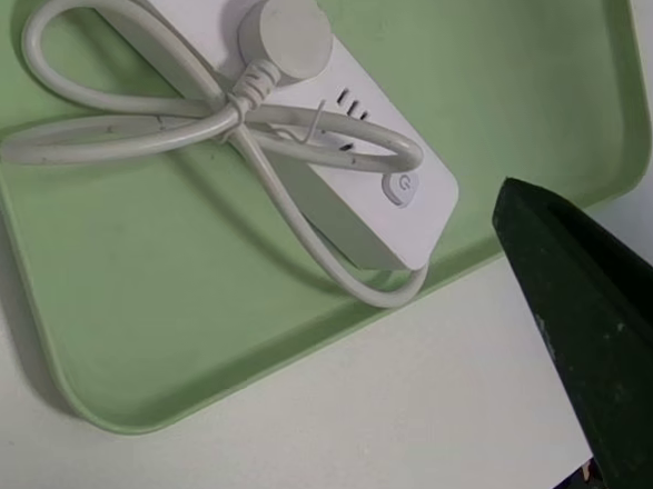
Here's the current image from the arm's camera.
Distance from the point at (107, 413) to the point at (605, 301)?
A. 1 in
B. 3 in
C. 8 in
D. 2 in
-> C. 8 in
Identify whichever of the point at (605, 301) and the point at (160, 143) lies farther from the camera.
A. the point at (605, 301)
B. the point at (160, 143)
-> B. the point at (160, 143)
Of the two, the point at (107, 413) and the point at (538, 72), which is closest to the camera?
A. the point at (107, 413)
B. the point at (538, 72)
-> A. the point at (107, 413)
